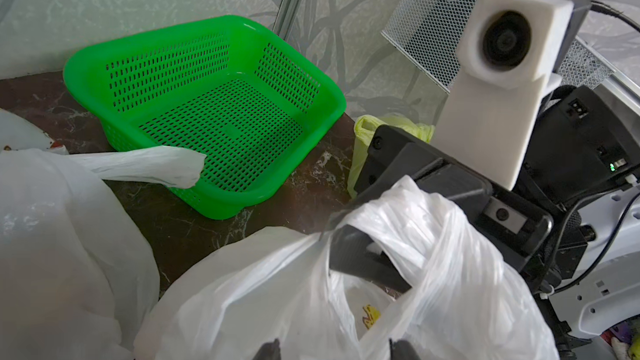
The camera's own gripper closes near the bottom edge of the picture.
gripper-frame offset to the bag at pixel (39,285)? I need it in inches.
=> left: 8.2, down: 2.4, forward: 3.7
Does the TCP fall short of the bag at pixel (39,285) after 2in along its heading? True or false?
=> True
